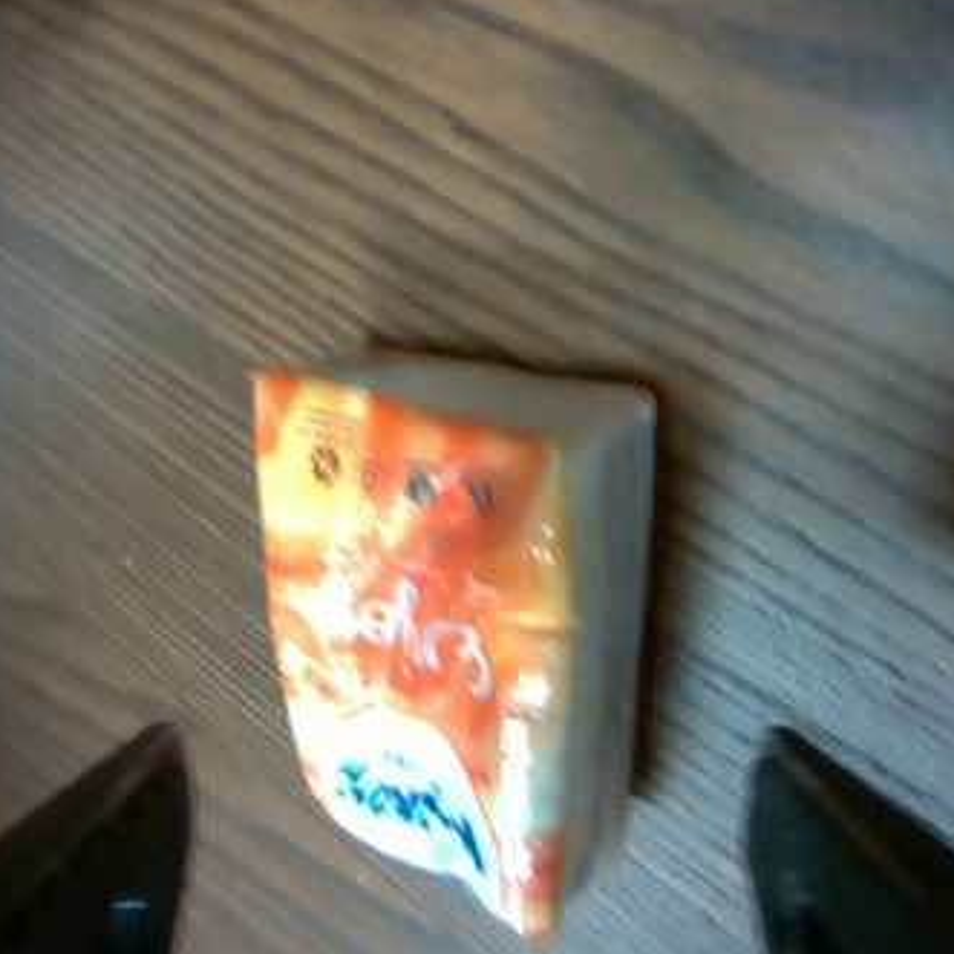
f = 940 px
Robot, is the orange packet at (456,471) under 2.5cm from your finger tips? No.
